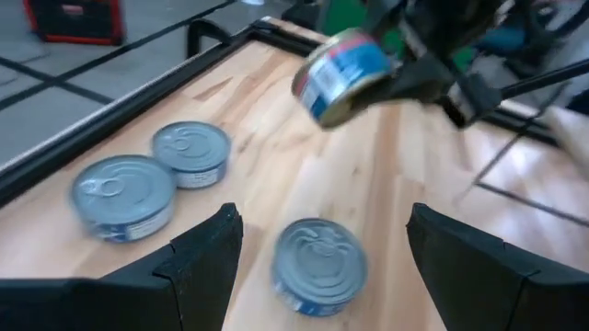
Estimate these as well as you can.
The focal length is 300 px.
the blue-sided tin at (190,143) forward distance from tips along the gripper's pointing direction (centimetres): 24.0
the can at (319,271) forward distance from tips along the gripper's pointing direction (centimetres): 12.4
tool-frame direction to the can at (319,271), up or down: down
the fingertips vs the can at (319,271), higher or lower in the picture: higher
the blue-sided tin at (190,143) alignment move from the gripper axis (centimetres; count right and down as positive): [-13.6, 3.7]
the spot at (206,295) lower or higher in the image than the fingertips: lower
